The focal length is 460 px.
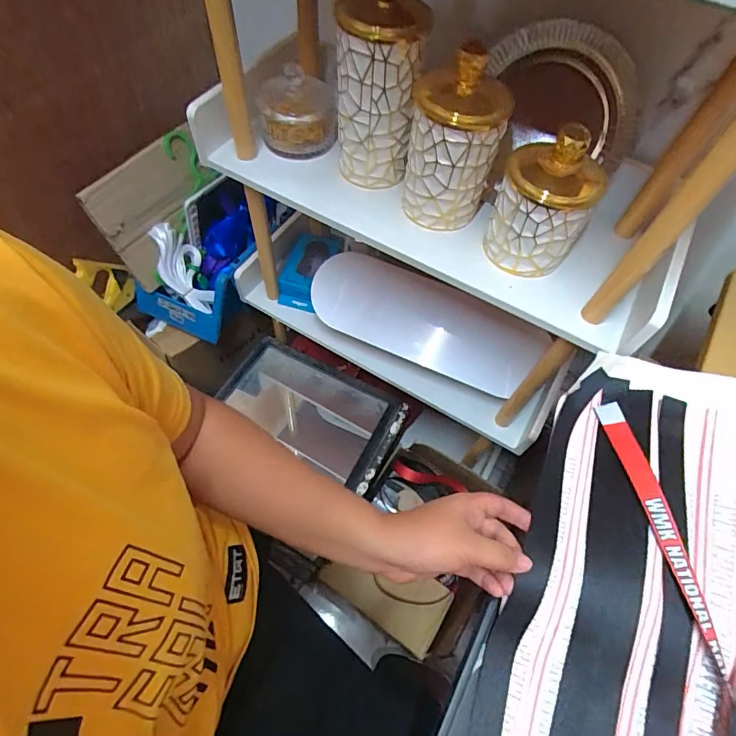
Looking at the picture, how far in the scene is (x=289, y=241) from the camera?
94.7 centimetres

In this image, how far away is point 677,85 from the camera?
0.61 m

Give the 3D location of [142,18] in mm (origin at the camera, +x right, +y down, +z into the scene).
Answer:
(-482, -749, 975)

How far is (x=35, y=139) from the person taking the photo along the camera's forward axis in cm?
83.8

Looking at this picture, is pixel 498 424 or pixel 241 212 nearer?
pixel 498 424

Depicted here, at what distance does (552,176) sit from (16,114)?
2.993 feet

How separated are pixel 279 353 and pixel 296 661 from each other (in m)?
0.58

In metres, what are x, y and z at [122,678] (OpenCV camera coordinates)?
(-0.130, 0.165, 0.242)

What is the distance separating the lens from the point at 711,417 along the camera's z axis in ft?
1.49

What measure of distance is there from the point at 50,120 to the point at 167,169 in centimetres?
21.1

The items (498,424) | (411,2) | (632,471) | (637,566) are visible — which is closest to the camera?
(637,566)

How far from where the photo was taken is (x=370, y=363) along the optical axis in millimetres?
837

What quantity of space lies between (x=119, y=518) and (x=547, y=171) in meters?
0.48

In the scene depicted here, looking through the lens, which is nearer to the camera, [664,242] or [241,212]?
[664,242]

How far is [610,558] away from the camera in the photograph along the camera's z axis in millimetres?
398

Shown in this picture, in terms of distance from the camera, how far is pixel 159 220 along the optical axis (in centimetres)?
90.2

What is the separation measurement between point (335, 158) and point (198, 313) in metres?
0.46

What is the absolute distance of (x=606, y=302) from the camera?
50.0 cm

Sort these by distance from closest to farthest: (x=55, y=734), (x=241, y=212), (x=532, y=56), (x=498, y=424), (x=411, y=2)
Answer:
(x=55, y=734), (x=411, y=2), (x=532, y=56), (x=498, y=424), (x=241, y=212)

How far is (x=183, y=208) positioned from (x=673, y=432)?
2.973 feet

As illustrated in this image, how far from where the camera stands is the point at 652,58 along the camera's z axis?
1.927 ft

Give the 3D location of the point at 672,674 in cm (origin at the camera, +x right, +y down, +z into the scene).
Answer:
(24.8, 24.9, 37.1)

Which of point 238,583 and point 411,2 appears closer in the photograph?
point 238,583
